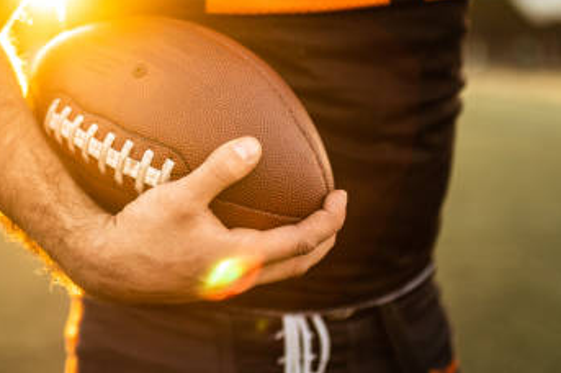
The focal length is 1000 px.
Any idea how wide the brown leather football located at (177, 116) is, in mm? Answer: Roughly 159 mm
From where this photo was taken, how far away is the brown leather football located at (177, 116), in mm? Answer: Roughly 785 mm
